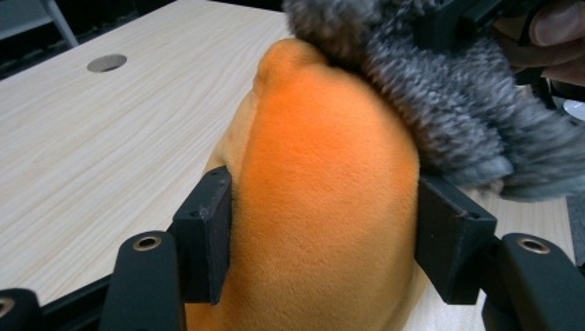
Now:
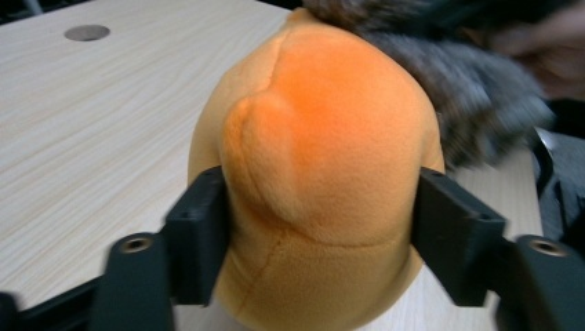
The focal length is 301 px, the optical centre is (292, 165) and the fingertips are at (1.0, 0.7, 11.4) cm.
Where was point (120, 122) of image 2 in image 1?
[138, 147]
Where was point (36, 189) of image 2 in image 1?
[66, 219]
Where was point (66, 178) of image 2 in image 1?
[92, 206]
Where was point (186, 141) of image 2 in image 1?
[198, 160]
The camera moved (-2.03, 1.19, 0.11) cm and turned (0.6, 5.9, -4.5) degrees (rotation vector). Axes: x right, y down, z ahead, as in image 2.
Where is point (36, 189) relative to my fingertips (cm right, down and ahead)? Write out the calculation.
Same point in image 1: (66, 219)
Lens distortion: small
Without the rotation = (66, 219) rotated by (-0.6, -5.9, 4.5) degrees = (9, 206)
Parallax in x = 9 - 36 = -27 px
Pixels from centre = 9 - 292 = -283 px
Depth = (focal length * move right - pixels from centre * move ahead) / parallax = (301 * (-2.03) - (-283) * 0.11) / (-27) = (-611.03 - (-31.13)) / (-27) = -579.9 / (-27) = 21.5 cm
Right of the camera ~ -18.5 cm
Down from the camera ~ 1.7 cm
Offset = (right, down, depth) - fingertips = (-18.5, 1.7, 21.5) - (1.0, 0.7, 11.4) = (-19.5, 1.0, 10.1) cm
Between the fingers? no
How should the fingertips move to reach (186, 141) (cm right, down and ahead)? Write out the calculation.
Same point in image 1: (198, 160)
Lens distortion: small
Without the rotation = (198, 160) rotated by (-0.6, -5.9, 4.5) degrees = (163, 154)
Parallax in x = 163 - 186 = -23 px
Pixels from centre = 163 - 292 = -129 px
Depth = (focal length * move right - pixels from centre * move ahead) / parallax = (301 * (-2.03) - (-129) * 0.11) / (-23) = (-611.03 - (-14.19)) / (-23) = -596.84 / (-23) = 25.9 cm
Right of the camera = (x - centre x) * depth / focal length = (186 - 292) * 25.9 / 301 = -9.1 cm
Down from the camera = (y - centre y) * depth / focal length = (141 - 165) * 25.9 / 301 = -2.1 cm
Offset = (right, down, depth) - fingertips = (-9.1, -2.1, 25.9) - (1.0, 0.7, 11.4) = (-10.1, -2.8, 14.5) cm
Between the fingers? no
